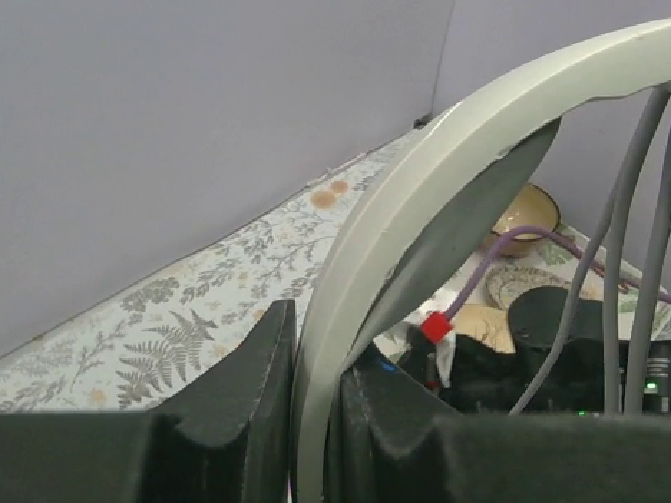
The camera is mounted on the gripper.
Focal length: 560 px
Question: Does the point at (430, 75) lie farther from the camera than the point at (604, 149)? Yes or no?
Answer: yes

Question: Q: distance between the point at (326, 65) and the point at (36, 383) (cm)?
Answer: That's roughly 56.3 centimeters.

Question: Say which is more distant from the camera: the point at (601, 346) or the point at (346, 102).
Answer: The point at (346, 102) lies farther out.

